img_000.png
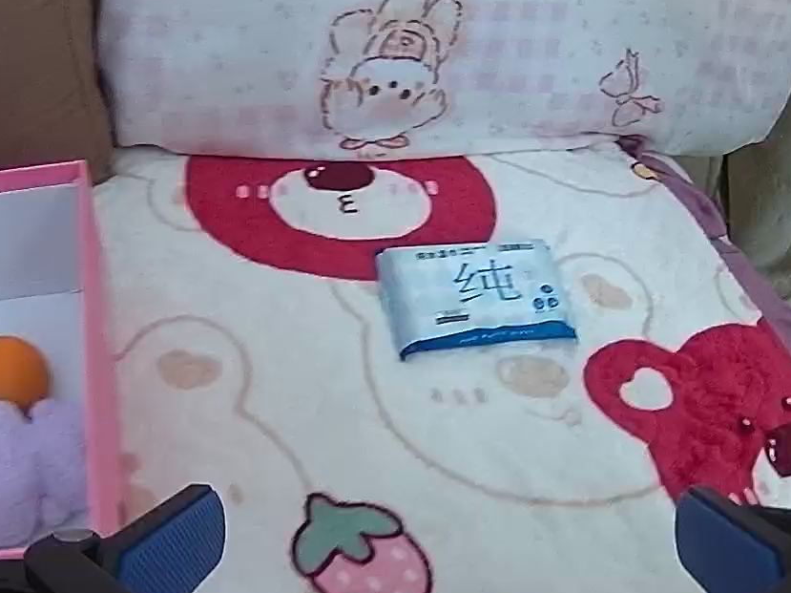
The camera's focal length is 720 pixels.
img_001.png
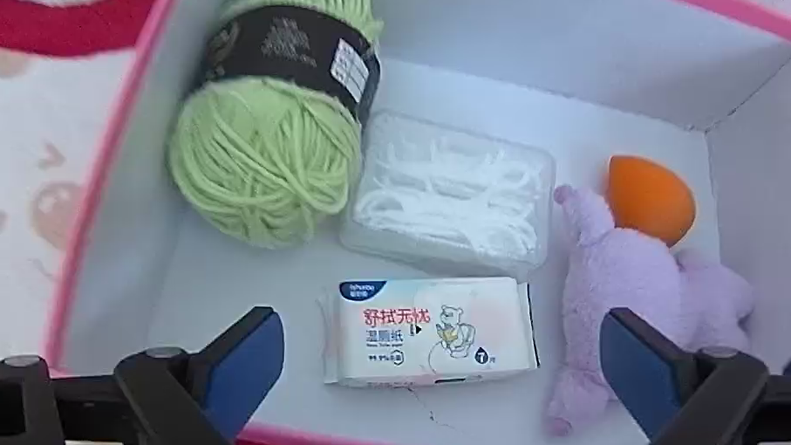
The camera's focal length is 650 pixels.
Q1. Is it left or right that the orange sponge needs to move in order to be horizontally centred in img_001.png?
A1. Left.

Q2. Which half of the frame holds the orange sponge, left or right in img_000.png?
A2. Left.

